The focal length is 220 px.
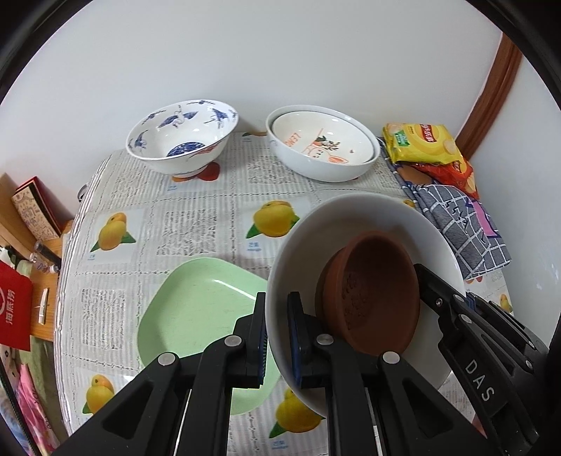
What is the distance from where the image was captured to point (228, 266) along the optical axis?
21.5 cm

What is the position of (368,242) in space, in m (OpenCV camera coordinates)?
(0.048, -0.001, 0.107)

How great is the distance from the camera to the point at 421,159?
1.145 feet

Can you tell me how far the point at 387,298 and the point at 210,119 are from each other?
37.9cm

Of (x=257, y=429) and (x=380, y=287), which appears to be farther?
(x=257, y=429)

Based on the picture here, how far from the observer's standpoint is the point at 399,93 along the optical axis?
34.3 centimetres

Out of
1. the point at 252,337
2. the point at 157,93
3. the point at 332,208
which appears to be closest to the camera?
the point at 252,337

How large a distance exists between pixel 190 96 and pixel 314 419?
0.524 meters

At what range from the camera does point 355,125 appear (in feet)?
1.153

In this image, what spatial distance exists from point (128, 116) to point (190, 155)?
241mm

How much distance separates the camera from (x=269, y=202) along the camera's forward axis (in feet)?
0.995

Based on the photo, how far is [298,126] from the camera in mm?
368

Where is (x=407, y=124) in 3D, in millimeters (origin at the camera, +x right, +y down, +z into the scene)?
(285, -261, 354)

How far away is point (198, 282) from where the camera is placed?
22.3cm

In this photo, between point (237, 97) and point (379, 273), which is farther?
point (237, 97)

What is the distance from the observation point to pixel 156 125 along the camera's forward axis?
0.971 feet

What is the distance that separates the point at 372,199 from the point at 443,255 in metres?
0.061

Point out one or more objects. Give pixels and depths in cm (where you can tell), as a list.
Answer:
- red bag [13,312]
- blue-patterned bowl [182,136]: 33.3 cm
- green square plate [197,315]: 20.9 cm
- brown clay dish [371,291]: 12.3 cm
